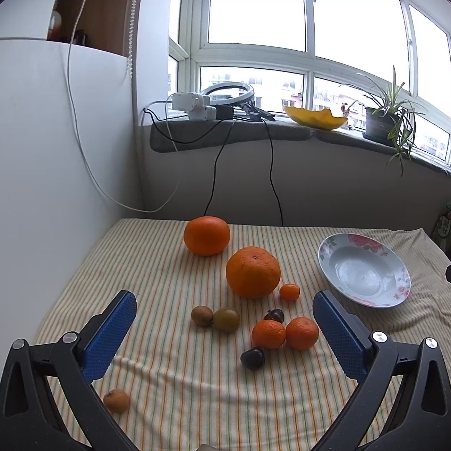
> Looking at this photo directly, which side of the picture is the yellow dish at (322, 119) on, right or left?
right
> If a visual-servo error is the small dull-orange round fruit at (206, 235)'s pixel position minus the brown oval fruit at (120, 400)'s, does the x part of that error point left or right?
right
> If y increases upward from the bottom of the image, is the y of the olive-green round fruit at (226, 318) minus the y of the small dull-orange round fruit at (206, 235) negative or positive?
negative
> If you rotated the image a half turn, which side of the olive-green round fruit at (226, 318) would the brown oval fruit at (120, 400) be on, right or left?
right
> Centered and lined up on top of the olive-green round fruit at (226, 318), would the small dull-orange round fruit at (206, 235) extend past both ends of it?
yes
